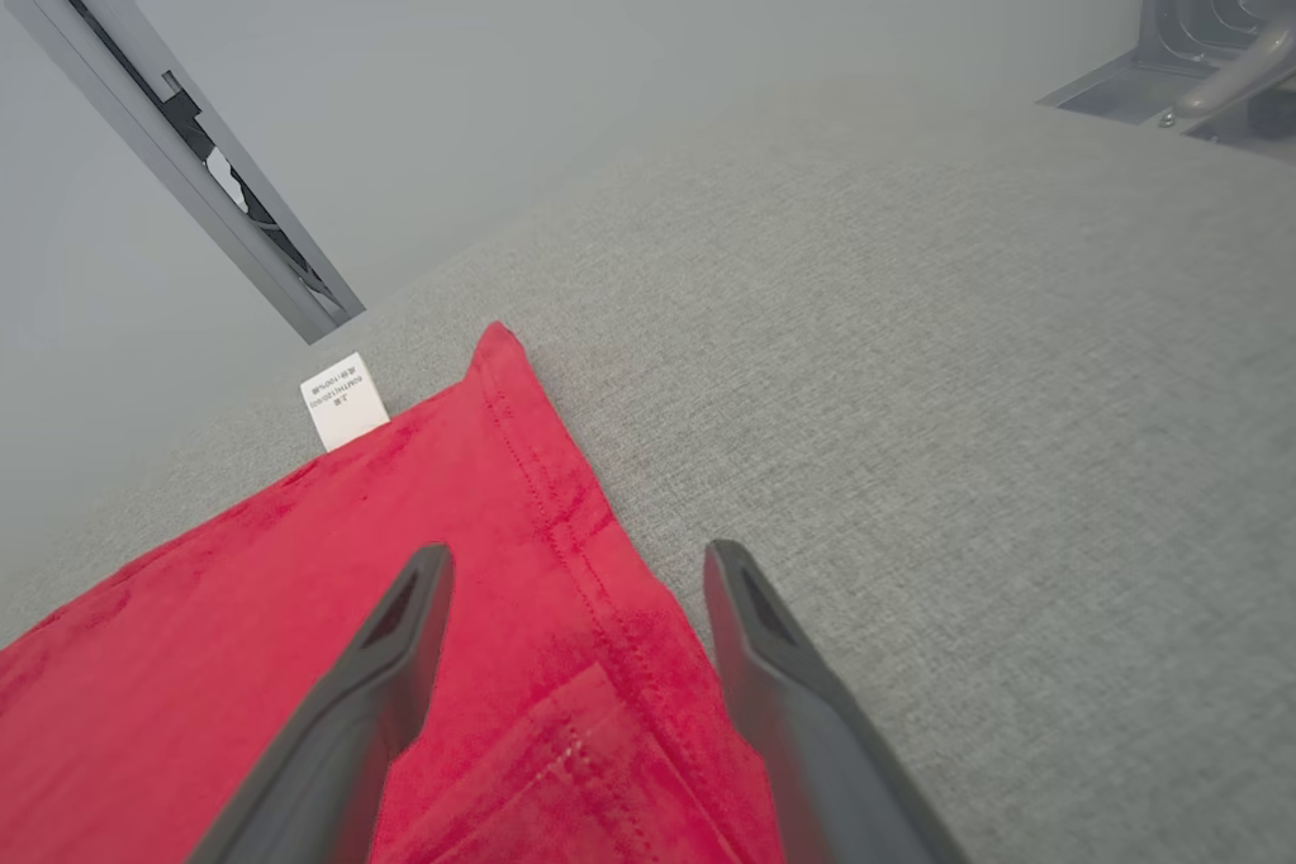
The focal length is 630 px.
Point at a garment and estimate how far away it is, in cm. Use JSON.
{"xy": [292, 609], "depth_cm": 18.3}
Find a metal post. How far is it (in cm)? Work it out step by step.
Position in the image: (190, 165)
Edge pixels: (157, 178), (223, 121)
Size in the image = √((223 − 157)² + (178 − 121)²) = 87 px
Real size ≈ 7.4 cm
Depth = focal length × real size / size in the image = 630 × 7.4 / 87 = 53.6 cm
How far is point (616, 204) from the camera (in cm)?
29.5
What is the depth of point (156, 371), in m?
0.612
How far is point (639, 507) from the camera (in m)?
0.162
